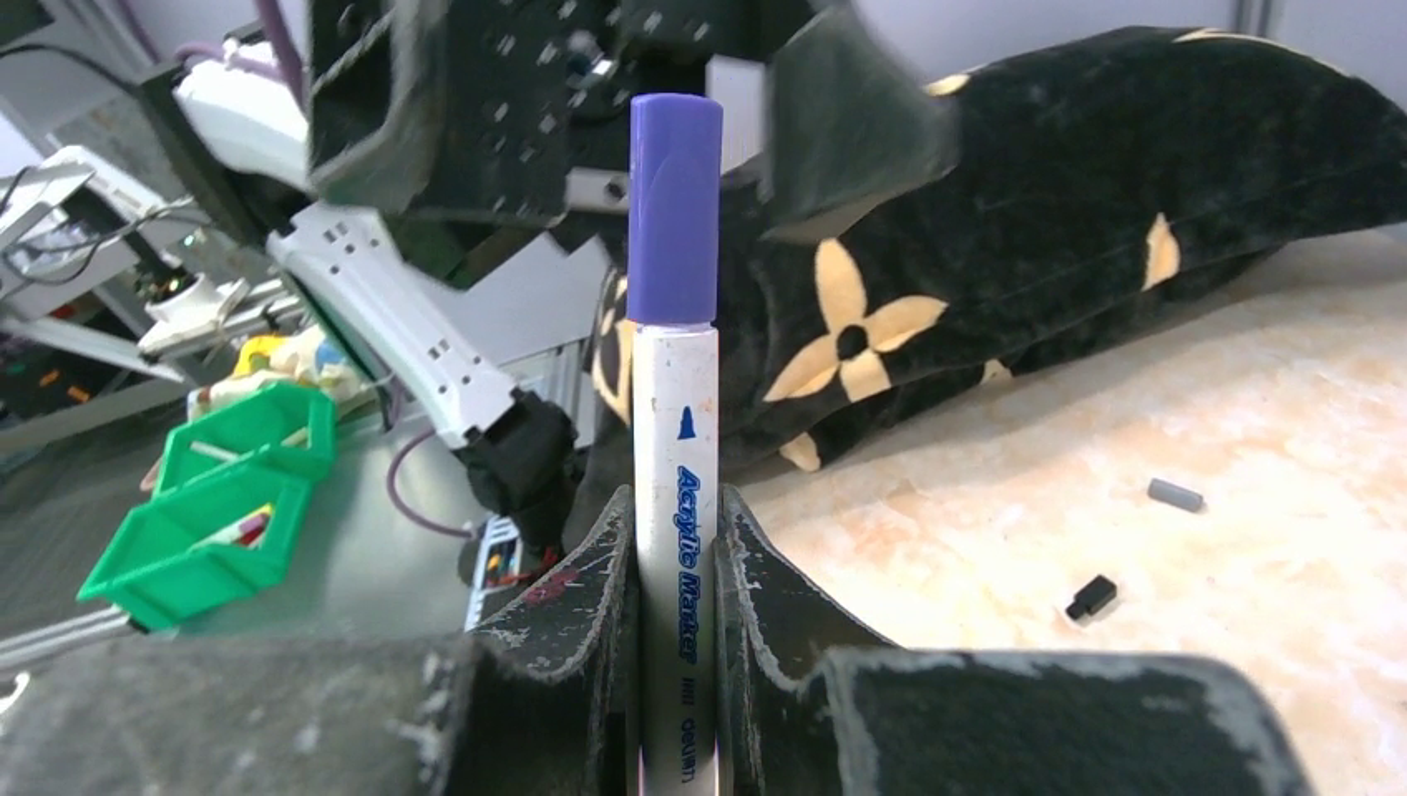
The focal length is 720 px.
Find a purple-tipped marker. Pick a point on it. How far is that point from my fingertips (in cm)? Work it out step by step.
Where the fingertips would meet: at (684, 502), depth ≈ 14.9 cm
Purple-tipped marker: at (676, 120), depth ≈ 9.4 cm
Ahead = object depth - fingertip depth = 9.4 - 14.9 = -5.5 cm
Right of the fingertips ≈ 0.0 cm
Down from the fingertips ≈ -5.8 cm
Total distance = sqrt(ahead^2 + right^2 + down^2) = sqrt((-5.5)^2 + 0.0^2 + (-5.8)^2) = 8.0 cm
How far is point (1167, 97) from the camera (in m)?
0.51
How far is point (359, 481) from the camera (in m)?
0.81
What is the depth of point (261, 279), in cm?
140.0
